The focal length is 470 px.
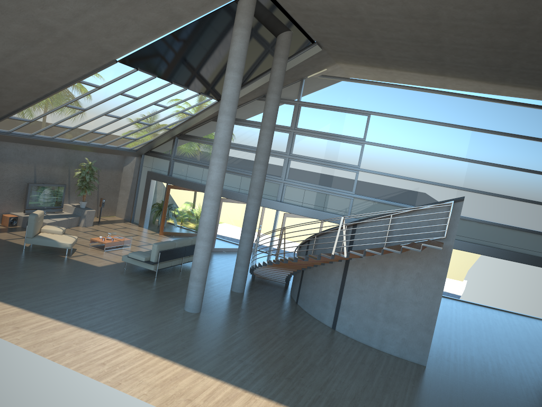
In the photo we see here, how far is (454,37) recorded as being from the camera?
34.9 feet

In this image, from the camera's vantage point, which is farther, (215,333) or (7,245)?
(7,245)

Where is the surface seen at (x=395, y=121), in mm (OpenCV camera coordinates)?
(3975, -2619, 15030)

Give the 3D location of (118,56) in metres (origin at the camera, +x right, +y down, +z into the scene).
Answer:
(-3.54, -3.41, 10.89)

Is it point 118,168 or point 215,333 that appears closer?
point 215,333

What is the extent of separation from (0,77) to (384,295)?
971cm

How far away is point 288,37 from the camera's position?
11974 millimetres

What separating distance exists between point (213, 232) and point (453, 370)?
5916 millimetres

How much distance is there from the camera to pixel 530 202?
14220 mm

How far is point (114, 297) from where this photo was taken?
10.4m

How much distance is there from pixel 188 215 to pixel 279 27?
9.28 m

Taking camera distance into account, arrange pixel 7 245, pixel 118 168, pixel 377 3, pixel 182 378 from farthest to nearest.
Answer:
pixel 118 168, pixel 7 245, pixel 377 3, pixel 182 378

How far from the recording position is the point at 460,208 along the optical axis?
376 inches

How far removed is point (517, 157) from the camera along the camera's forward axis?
14.3 m

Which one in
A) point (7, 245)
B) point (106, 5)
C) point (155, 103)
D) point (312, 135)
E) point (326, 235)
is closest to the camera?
point (106, 5)

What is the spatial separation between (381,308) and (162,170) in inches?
451

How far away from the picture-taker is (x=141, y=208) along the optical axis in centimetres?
1896

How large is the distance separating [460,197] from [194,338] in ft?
19.6

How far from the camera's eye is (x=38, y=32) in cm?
910

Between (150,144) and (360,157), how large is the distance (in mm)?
8143

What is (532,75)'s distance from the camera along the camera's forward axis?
12.5 meters

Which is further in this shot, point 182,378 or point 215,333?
point 215,333

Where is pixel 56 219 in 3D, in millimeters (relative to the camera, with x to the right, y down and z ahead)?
(-7155, 540, 15687)
